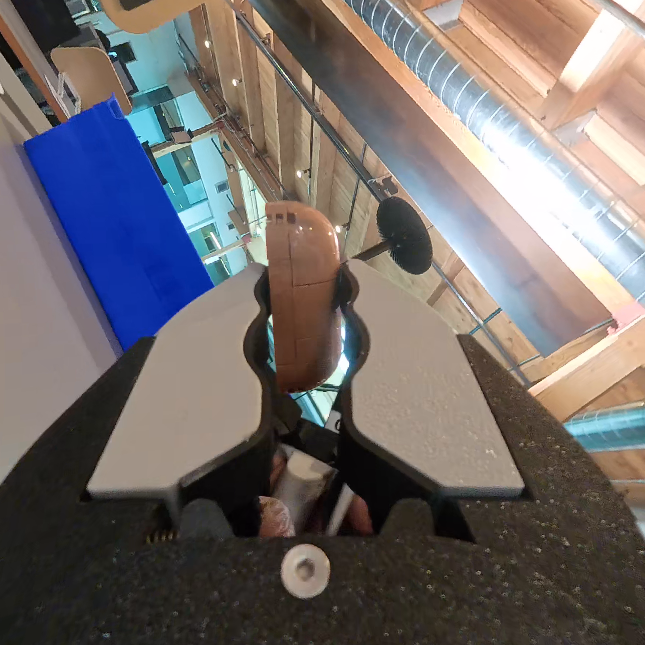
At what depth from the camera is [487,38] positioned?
2.731 metres

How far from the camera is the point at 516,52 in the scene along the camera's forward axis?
2611 mm

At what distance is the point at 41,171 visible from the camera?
0.380 metres

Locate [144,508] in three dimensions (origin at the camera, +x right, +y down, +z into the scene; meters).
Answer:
(-0.027, 0.028, 0.062)

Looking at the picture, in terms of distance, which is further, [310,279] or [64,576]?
[310,279]

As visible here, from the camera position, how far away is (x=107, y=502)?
62 millimetres

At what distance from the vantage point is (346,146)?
4.438 m

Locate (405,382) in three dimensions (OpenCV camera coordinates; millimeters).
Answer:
(16, 12, 83)

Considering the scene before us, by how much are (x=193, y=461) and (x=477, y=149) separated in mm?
2945

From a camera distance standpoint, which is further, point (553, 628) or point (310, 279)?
point (310, 279)

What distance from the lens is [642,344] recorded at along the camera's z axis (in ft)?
6.776

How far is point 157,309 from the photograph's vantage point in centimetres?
37.8

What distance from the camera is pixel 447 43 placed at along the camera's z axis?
7.281 feet

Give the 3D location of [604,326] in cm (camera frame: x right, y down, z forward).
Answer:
(159.7, 0.9, 236.7)

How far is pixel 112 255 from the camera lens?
1.241ft

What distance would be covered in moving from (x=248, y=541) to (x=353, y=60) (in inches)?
141.35

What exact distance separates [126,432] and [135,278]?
345 millimetres

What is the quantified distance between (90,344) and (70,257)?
11.4 cm

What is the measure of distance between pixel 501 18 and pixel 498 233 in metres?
1.442

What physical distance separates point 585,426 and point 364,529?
297.2cm
